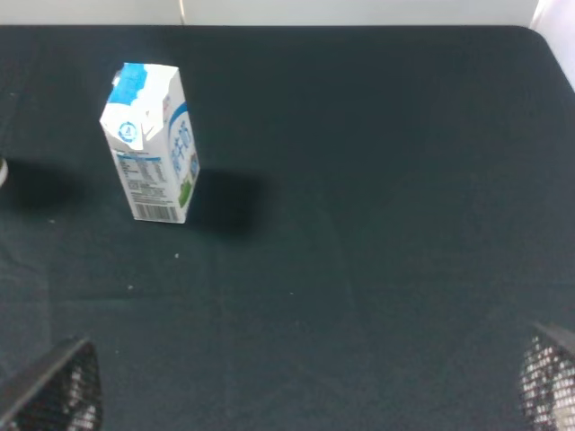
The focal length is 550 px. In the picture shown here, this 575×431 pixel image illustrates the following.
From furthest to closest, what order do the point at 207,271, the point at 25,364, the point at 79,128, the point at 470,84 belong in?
the point at 470,84, the point at 79,128, the point at 207,271, the point at 25,364

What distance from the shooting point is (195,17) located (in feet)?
2.094

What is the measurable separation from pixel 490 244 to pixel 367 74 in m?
0.239

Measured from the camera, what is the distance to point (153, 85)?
1.295ft

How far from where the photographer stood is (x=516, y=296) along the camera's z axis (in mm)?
422

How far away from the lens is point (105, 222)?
0.451 meters

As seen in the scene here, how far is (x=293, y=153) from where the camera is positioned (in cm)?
51.0

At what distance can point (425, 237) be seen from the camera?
0.454 metres

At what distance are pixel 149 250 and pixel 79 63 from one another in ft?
0.868

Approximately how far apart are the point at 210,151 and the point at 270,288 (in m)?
0.158

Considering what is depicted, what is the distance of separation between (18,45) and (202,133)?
248mm

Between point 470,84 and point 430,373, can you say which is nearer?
point 430,373

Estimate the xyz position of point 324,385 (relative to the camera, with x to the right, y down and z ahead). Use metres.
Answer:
(0.024, 0.115, 0.372)

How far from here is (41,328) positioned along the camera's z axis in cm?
39.1

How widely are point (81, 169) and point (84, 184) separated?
0.063 feet

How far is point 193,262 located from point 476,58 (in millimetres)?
402

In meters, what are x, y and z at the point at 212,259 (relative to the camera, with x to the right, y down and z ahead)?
(-0.061, 0.035, 0.432)

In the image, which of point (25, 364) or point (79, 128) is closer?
point (25, 364)

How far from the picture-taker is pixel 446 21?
0.657 meters

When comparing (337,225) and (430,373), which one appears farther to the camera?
(337,225)

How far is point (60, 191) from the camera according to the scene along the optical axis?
0.470 metres

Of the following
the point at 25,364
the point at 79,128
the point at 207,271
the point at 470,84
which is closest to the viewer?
the point at 25,364

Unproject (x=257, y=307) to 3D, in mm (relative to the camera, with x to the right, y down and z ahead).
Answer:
(-24, 68, 407)
